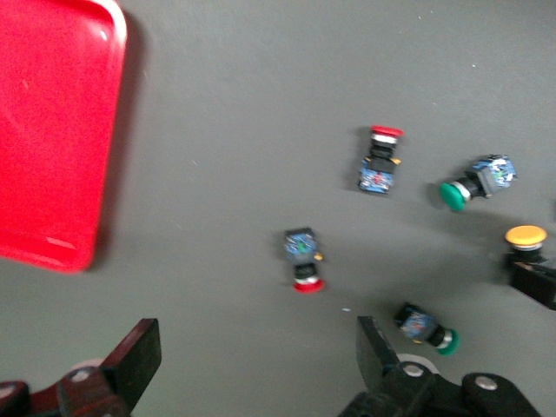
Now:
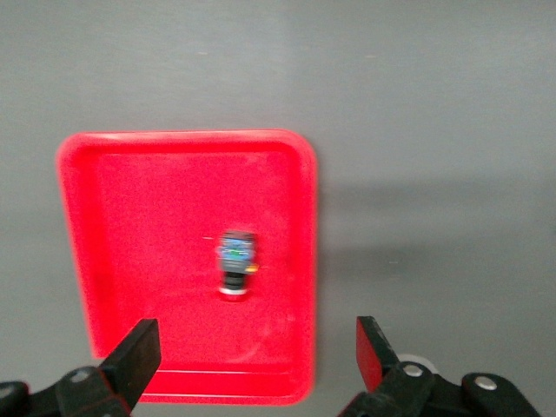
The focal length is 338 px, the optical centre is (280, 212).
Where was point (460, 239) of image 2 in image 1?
[256, 156]
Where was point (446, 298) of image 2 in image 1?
[235, 210]
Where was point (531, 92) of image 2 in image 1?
[335, 36]
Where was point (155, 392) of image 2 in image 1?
out of view
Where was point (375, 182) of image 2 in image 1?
[190, 78]
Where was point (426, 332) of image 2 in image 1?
[212, 239]
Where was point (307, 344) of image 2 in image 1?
[94, 213]
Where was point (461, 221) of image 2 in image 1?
[260, 138]
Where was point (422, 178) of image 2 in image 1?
[232, 87]
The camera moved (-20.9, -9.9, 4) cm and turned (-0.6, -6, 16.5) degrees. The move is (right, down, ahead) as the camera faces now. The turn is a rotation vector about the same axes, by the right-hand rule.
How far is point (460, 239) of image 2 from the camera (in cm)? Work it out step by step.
Same point in image 1: (256, 156)
Lens distortion: small
Without the rotation = (256, 156) rotated by (0.6, 6, -16.5) degrees = (276, 157)
Shift in x = 276 - 460 = -184 px
Pixels from centre = 276 - 280 = -4 px
Depth = (focal length * move right - pixels from centre * move ahead) / shift = (338 * (-20.9) - (-4) * 4) / (-184) = (-7064.2 - (-16)) / (-184) = -7048.2 / (-184) = 38.3 cm
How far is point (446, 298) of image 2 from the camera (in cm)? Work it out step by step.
Same point in image 1: (235, 210)
Lens distortion: small
Without the rotation = (235, 210) rotated by (0.6, 6, -16.5) degrees = (271, 214)
Shift in x = 271 - 446 = -175 px
Pixels from centre = 271 - 280 = -9 px
Depth = (focal length * move right - pixels from centre * move ahead) / shift = (338 * (-20.9) - (-9) * 4) / (-175) = (-7064.2 - (-36)) / (-175) = -7028.2 / (-175) = 40.2 cm
